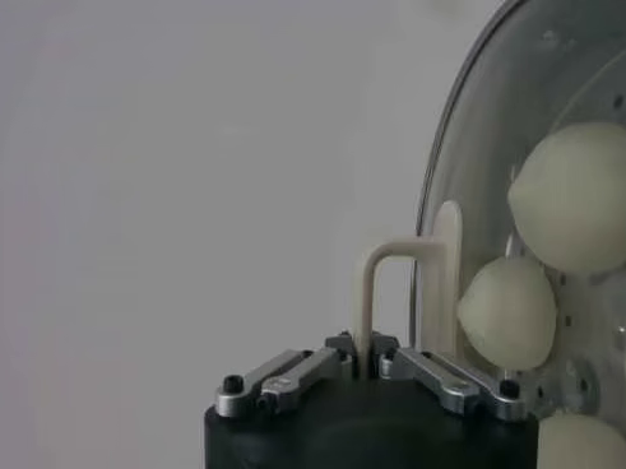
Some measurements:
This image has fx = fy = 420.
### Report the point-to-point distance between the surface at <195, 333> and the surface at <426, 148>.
The real-world distance between the surface at <195, 333> and the surface at <426, 148> is approximately 37.3 cm.

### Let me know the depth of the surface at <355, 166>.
The camera depth at the surface at <355, 166> is 52.8 cm.

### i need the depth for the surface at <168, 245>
Seen from the camera, the surface at <168, 245> lies at a depth of 54.6 cm.

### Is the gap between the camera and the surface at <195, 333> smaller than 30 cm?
no

